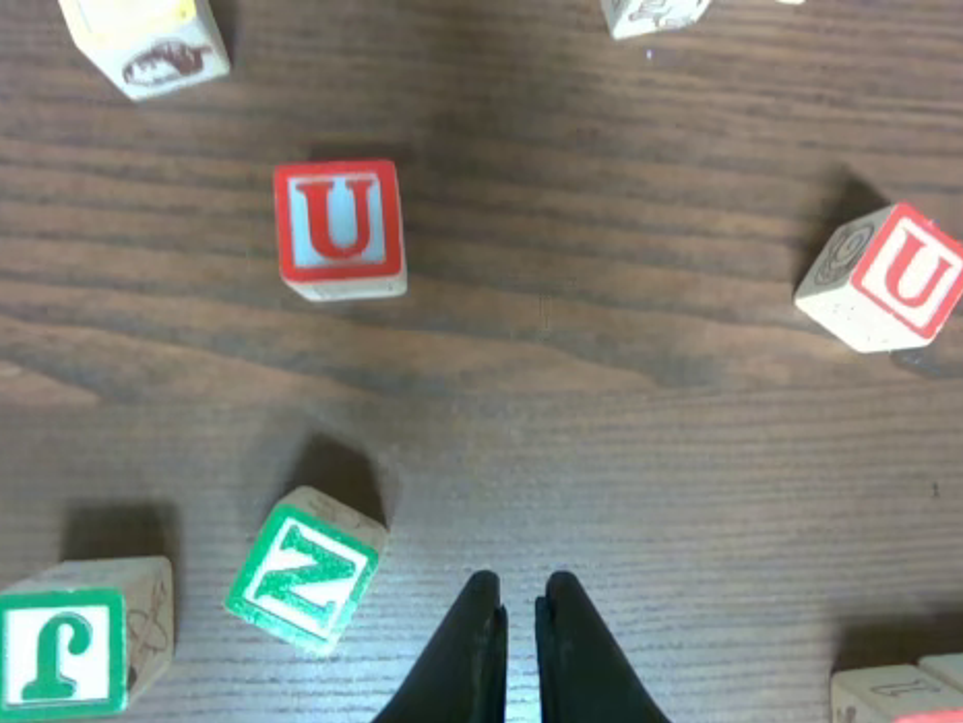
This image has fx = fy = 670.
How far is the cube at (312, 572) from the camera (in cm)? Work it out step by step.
True size ≈ 2.9 cm
Edge pixels: (257, 543), (361, 597)
Apparent size = √((361 - 257)² + (597 - 543)²) = 117 px
Distance from the camera = focal length · true size / apparent size = 670 · 2.9 / 117 = 16.6 cm
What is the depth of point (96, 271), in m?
0.188
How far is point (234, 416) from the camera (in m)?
0.191
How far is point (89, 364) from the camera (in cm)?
18.7
